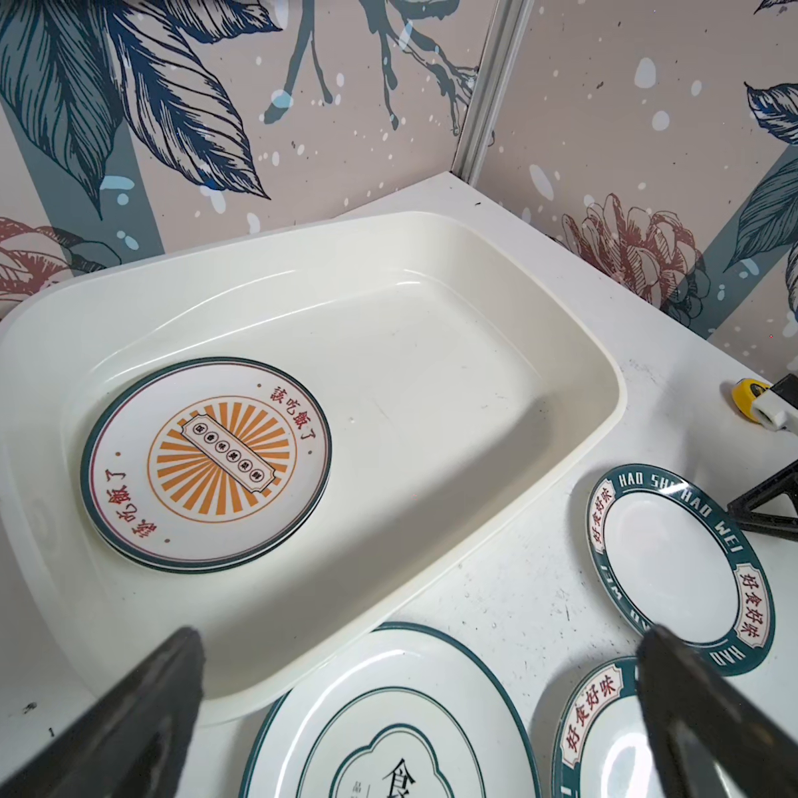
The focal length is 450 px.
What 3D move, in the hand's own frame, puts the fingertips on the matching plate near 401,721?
Travel 9 millimeters to the left, 228 millimeters down and 112 millimeters forward.
